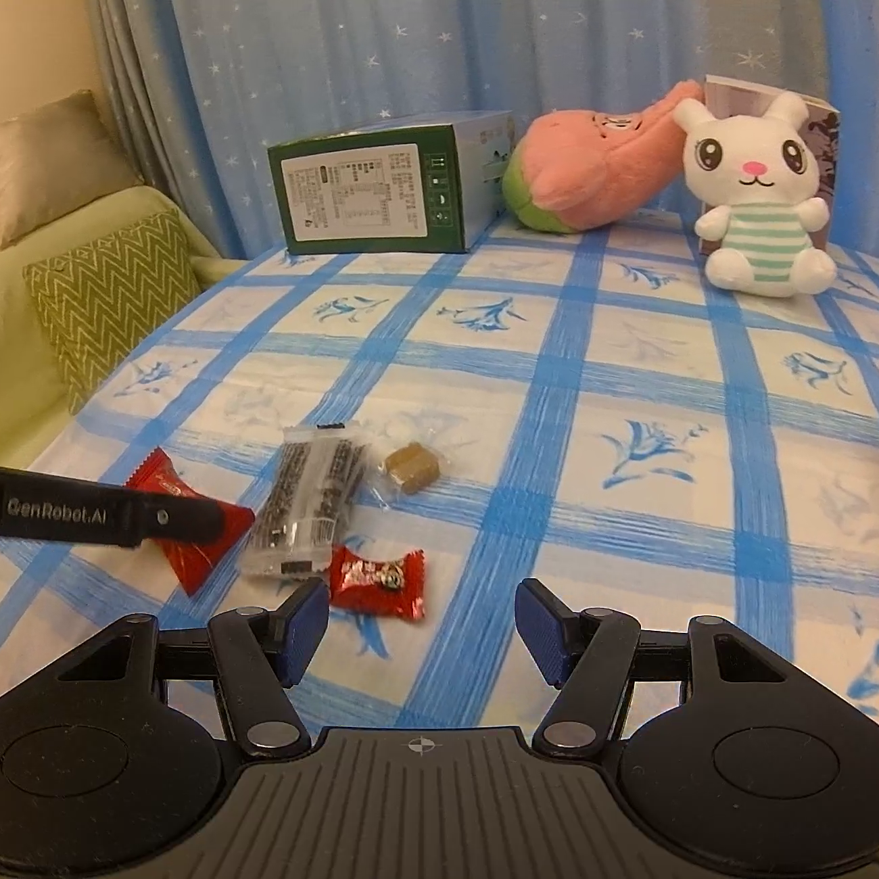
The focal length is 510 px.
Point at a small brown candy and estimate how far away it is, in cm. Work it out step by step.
Location: (412, 465)
Edges: (397, 450), (429, 484)
Size in the image = √((429 − 397)² + (484 − 450)²) = 47 px
True size ≈ 2.3 cm
Distance = focal length × true size / size in the image = 510 × 2.3 / 47 = 25.0 cm
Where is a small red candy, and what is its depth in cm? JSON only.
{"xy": [191, 560], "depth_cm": 21.1}
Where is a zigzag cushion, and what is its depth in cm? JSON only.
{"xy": [104, 294], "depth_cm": 90.3}
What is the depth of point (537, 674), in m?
0.169
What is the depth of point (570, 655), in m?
0.092
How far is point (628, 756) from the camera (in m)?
0.051
